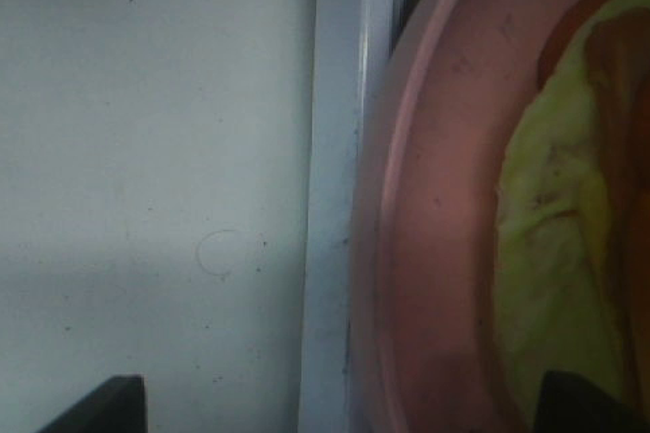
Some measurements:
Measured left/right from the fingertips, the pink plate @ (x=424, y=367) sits 20 millimetres to the right.
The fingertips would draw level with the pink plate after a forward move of 37 millimetres.
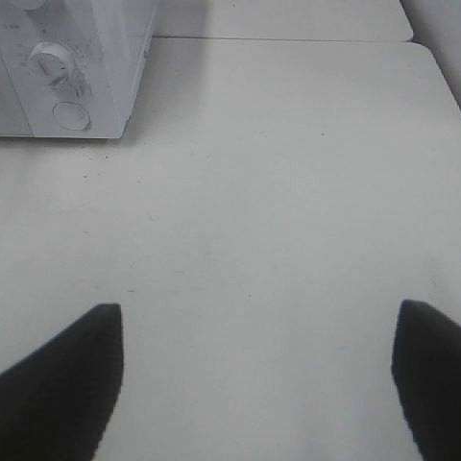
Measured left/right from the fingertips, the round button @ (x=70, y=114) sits 182 millimetres to the left.
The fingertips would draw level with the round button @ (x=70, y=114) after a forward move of 394 millimetres.
